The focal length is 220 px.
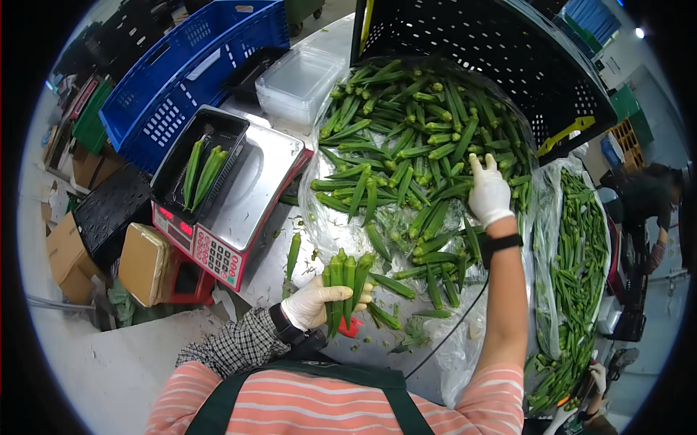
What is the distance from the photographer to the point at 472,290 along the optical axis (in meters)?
0.454

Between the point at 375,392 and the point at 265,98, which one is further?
the point at 265,98

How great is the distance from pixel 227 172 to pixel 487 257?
0.464 metres

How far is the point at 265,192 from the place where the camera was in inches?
13.68

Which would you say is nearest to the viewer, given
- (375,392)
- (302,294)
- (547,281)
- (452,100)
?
(375,392)

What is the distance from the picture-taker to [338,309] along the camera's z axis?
311mm

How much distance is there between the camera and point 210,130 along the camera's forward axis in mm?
352

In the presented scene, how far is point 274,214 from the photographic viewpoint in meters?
0.444

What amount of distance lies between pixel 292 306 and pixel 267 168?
0.766ft

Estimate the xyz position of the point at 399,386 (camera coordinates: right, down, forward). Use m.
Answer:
(0.055, 0.213, 0.221)

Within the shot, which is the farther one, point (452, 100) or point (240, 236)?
point (452, 100)

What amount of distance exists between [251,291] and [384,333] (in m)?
0.292

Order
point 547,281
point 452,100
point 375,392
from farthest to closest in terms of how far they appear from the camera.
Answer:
1. point 547,281
2. point 452,100
3. point 375,392

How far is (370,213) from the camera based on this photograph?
43.1 centimetres

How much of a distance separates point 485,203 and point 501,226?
48 millimetres

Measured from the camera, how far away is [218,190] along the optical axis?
12.97 inches

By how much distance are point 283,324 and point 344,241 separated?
21.3 centimetres

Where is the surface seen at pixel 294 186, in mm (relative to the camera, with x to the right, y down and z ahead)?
(-134, -71, 460)

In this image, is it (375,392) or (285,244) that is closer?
(375,392)

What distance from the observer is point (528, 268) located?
481mm

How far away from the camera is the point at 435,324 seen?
0.407 meters

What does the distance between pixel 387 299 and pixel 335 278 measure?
176mm

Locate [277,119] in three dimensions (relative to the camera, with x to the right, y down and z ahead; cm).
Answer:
(-19.9, -25.1, 49.6)
